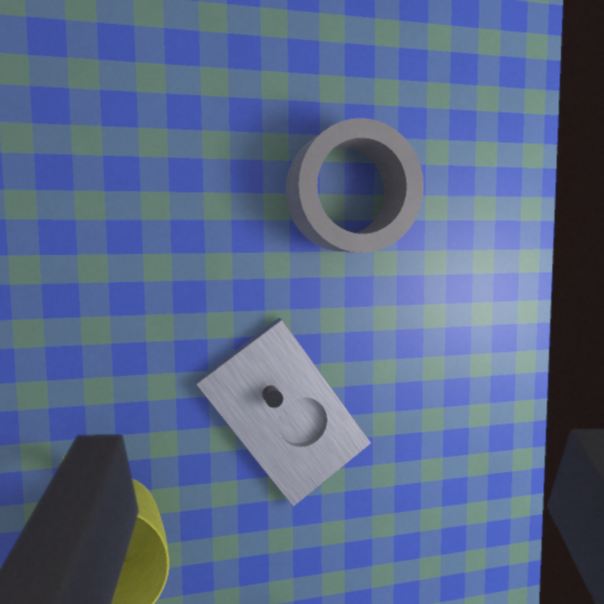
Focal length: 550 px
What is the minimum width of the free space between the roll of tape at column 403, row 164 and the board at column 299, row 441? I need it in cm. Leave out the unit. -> 7.2
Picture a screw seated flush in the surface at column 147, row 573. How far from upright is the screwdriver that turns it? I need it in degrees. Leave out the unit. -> 83
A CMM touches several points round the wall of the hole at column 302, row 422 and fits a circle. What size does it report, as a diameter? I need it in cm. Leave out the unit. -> 4.5
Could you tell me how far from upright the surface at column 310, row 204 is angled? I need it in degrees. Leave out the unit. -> 90
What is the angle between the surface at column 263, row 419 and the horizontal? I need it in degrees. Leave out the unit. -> 0
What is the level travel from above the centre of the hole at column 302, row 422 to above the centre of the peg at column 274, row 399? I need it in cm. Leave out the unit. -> 4.0
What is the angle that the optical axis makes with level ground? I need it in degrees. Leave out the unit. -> 75
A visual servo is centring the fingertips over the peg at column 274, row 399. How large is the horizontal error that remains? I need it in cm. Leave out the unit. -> 9.5
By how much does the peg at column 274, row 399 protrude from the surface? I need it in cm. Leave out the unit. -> 1.8
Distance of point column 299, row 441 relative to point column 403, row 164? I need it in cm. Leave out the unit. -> 25.6
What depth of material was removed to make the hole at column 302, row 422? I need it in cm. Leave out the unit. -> 1.0
